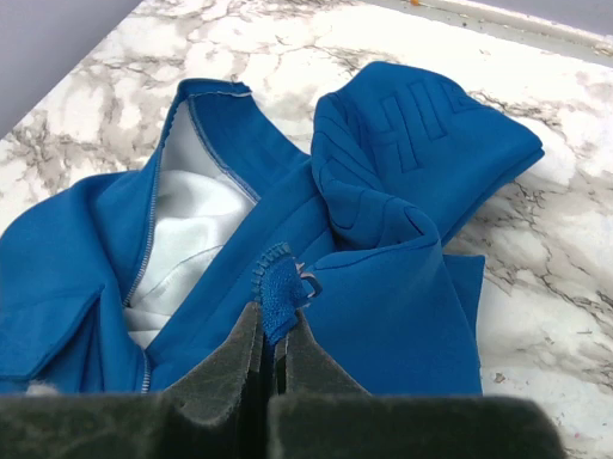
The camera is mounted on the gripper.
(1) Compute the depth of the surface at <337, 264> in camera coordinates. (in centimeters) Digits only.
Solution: 25.3
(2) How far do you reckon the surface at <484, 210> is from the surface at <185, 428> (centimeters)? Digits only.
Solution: 37.4
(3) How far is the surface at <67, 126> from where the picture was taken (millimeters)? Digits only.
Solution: 585
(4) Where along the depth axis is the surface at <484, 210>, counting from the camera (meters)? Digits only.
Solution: 0.379
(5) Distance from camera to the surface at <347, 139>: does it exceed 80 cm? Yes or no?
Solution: No
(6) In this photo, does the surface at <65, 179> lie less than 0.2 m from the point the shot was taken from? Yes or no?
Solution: No
